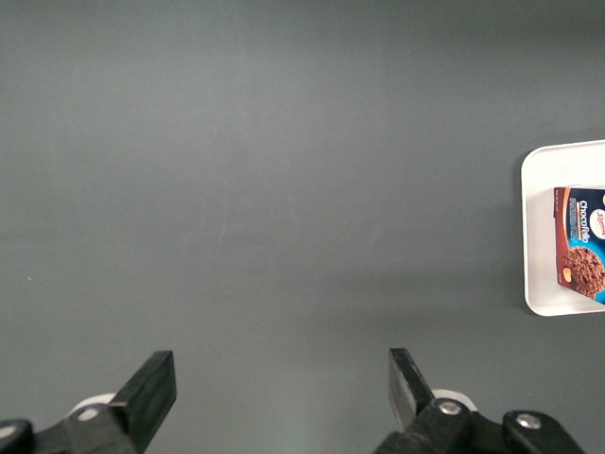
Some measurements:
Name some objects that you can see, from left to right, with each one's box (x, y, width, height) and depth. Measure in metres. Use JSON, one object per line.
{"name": "white plastic tray", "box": [521, 140, 84, 176], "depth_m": 0.548}
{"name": "chocolate cookie box", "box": [554, 186, 51, 118], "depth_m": 0.499}

